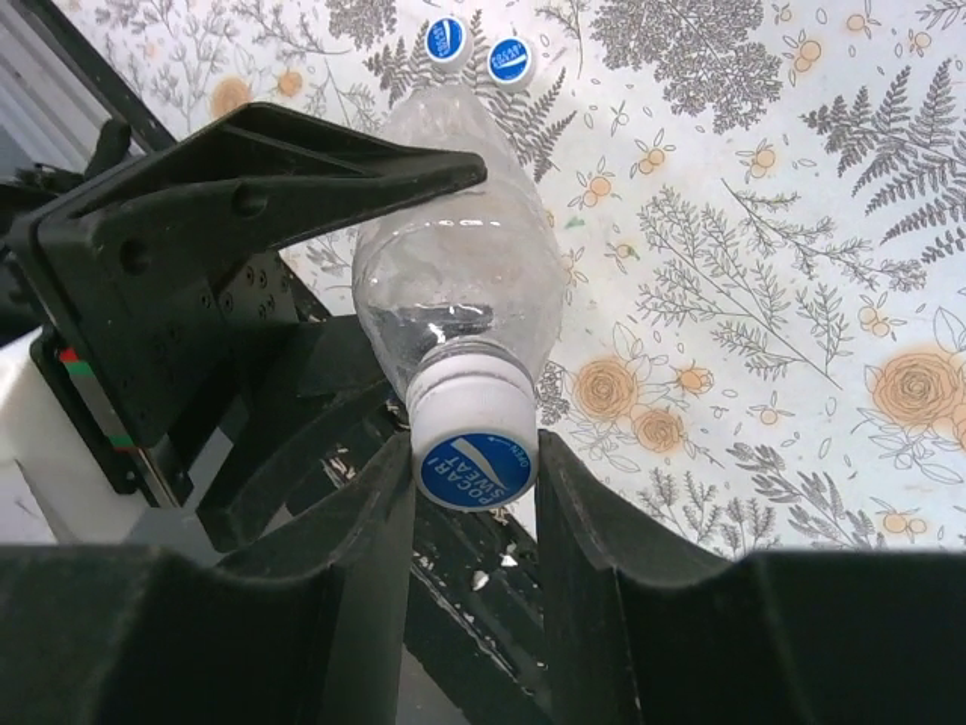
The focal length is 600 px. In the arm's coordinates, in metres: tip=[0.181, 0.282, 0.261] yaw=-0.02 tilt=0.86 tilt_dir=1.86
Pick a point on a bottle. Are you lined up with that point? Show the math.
Bottle: at (453, 280)
Going straight down, the gripper lands at: (478, 445)
Error right in the picture: about -0.013 m
Error up in the picture: about 0.043 m
Picture right, in the arm's axes = (cos(yaw), sin(yaw)) = (cos(-0.02), sin(-0.02)) = (1.000, -0.020)
Picture up, in the arm's axes = (-sin(yaw), cos(yaw)) = (0.020, 1.000)
Move = error right * picture right + error up * picture up = -0.013 * (1.000, -0.020) + 0.043 * (0.020, 1.000) = (-0.012, 0.043) m
New position = tip + move = (0.181, 0.282) + (-0.012, 0.043) = (0.169, 0.325) m
Length of the move = sqrt((-0.012)^2 + 0.043^2) = 0.045 m
Lined up (within 0.02 m)? 0.045 >= 0.02, so no
